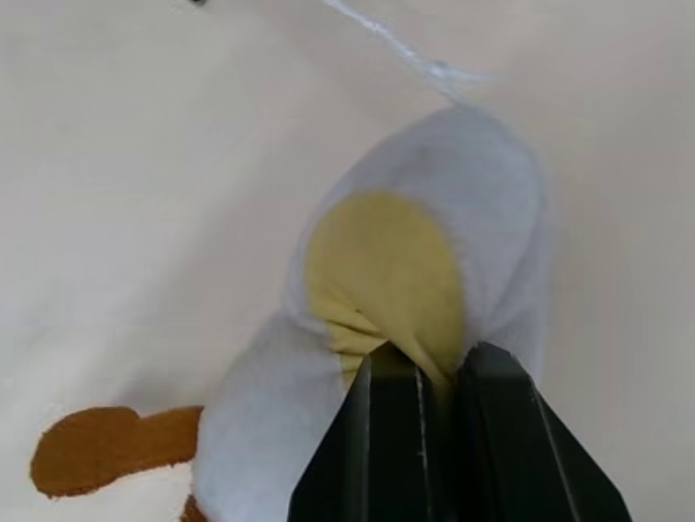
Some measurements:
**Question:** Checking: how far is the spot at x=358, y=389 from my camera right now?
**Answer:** Approximately 7.8 centimetres

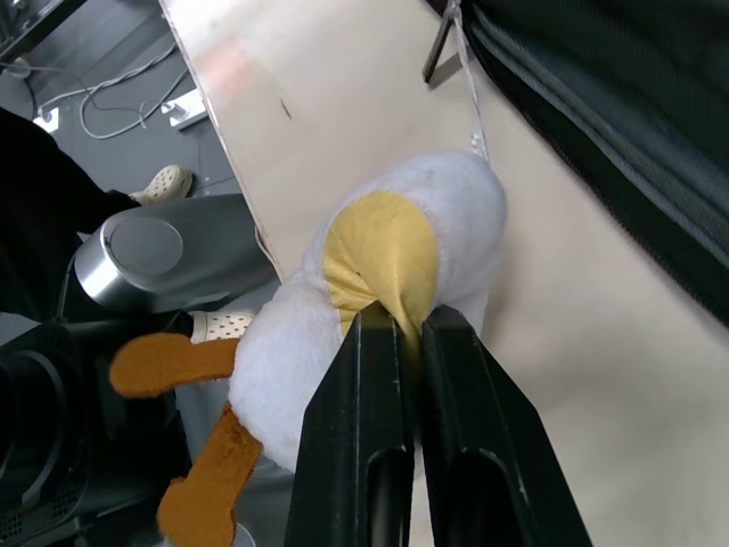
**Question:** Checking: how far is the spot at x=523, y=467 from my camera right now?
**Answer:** Approximately 5.9 centimetres

